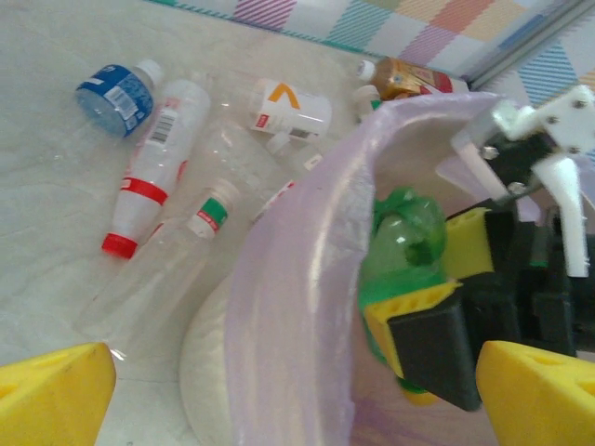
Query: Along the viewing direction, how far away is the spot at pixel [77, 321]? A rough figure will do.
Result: approx. 0.34 metres
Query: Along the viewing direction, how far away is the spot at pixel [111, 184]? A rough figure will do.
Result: approx. 0.39 metres
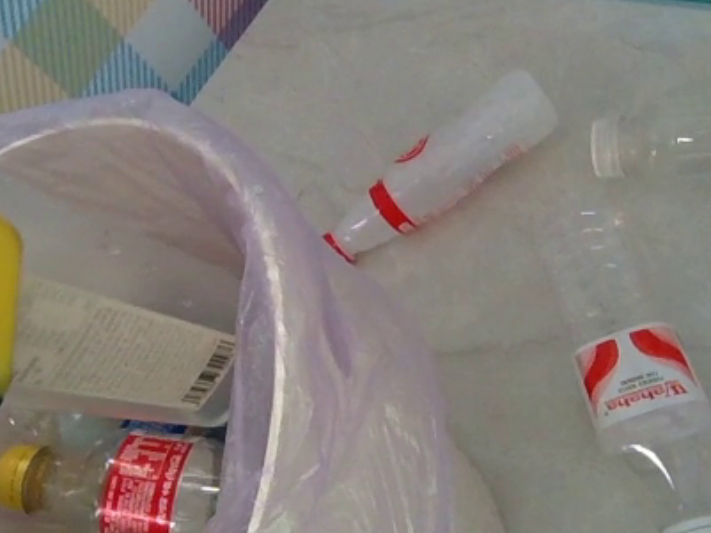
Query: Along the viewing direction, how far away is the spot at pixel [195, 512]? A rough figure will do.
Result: approx. 0.27 metres
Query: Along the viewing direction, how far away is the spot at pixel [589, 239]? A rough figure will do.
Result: approx. 0.49 metres
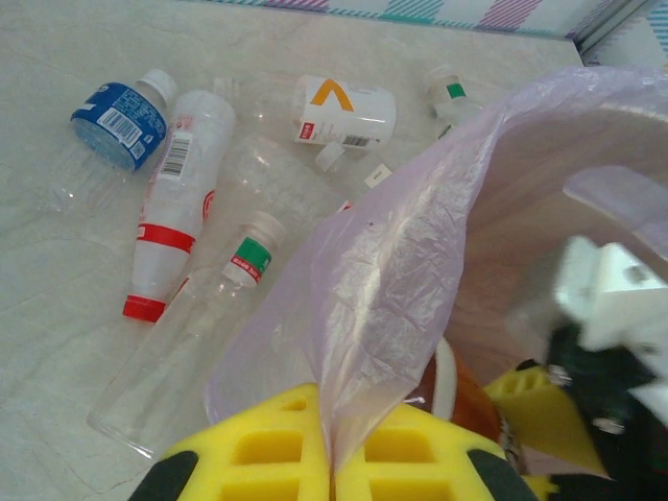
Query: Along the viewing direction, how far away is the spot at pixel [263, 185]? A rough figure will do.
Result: approx. 0.42 metres
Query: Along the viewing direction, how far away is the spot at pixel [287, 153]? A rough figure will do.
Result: approx. 0.44 metres
